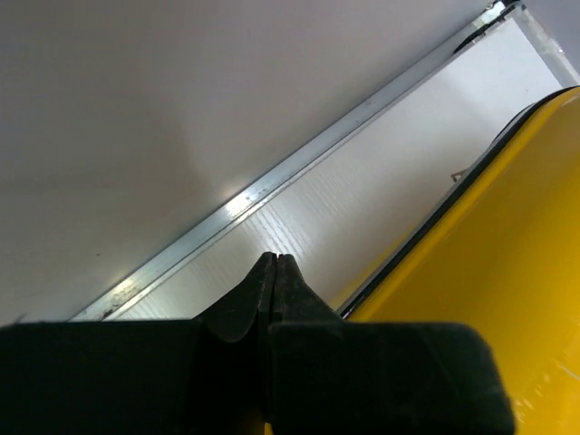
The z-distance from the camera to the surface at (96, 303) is 12 inches.
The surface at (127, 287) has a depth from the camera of 12 inches.
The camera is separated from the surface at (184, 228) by 12 inches.
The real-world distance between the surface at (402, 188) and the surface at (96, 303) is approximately 11 inches.
